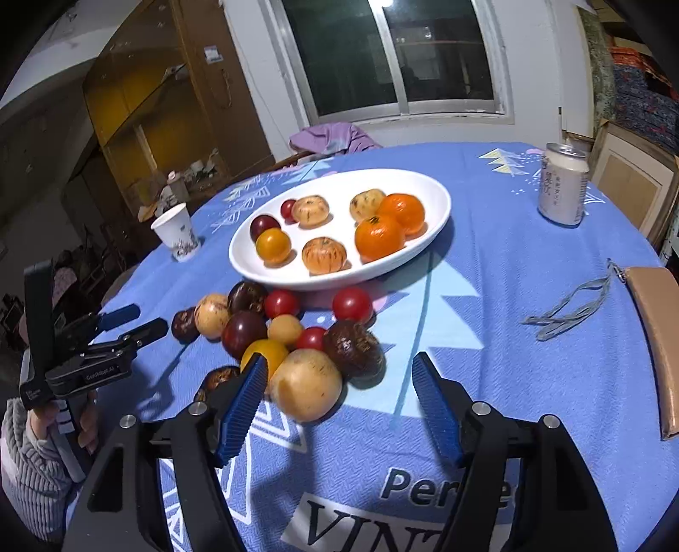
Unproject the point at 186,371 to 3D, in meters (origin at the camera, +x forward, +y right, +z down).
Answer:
(0.204, -0.144, 0.076)

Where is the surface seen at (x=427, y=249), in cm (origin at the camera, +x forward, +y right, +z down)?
(24.7, 8.6, -4.0)

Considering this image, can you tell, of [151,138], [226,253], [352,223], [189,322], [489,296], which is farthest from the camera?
[151,138]

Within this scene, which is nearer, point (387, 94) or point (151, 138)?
point (387, 94)

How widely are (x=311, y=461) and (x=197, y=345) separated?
0.166 meters

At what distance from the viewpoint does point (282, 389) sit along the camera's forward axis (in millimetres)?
136

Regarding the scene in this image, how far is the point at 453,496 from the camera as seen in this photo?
3.68 inches

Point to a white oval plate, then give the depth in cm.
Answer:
(437,200), 26.5 cm

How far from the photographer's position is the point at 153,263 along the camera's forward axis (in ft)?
1.371

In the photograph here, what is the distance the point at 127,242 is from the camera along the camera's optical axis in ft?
4.720

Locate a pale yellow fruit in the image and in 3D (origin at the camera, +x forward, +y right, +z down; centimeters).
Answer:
[307, 384], at (13.5, -1.9, 5.1)

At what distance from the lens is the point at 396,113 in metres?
1.175

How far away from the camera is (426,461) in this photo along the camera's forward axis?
0.113 metres

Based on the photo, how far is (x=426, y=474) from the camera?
10.8 centimetres

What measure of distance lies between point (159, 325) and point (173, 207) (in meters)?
1.345

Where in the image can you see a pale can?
(561,188)

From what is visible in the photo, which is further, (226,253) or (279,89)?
(279,89)

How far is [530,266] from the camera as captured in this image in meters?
0.192

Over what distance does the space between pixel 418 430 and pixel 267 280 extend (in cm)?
15.7

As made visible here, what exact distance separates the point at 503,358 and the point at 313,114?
5.286ft
